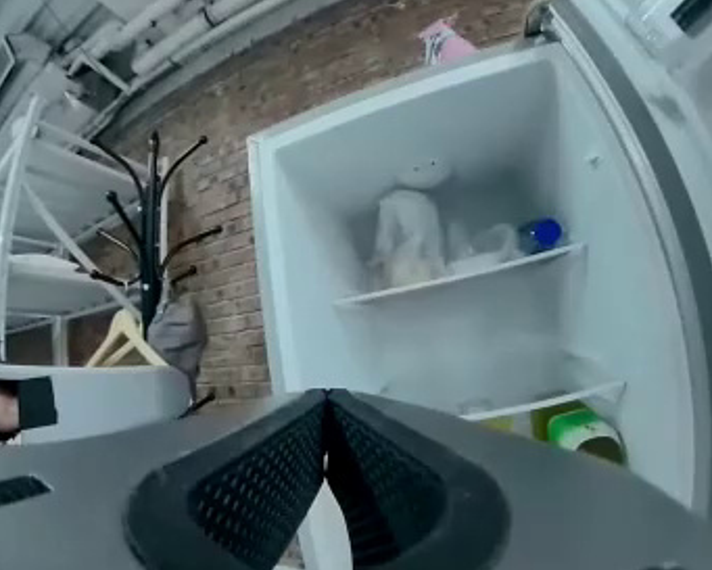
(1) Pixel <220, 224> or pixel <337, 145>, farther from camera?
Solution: Pixel <220, 224>
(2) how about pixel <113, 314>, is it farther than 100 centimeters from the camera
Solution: Yes
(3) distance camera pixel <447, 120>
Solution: Around 42.4 centimeters
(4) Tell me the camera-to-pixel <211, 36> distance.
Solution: Around 107.1 centimeters
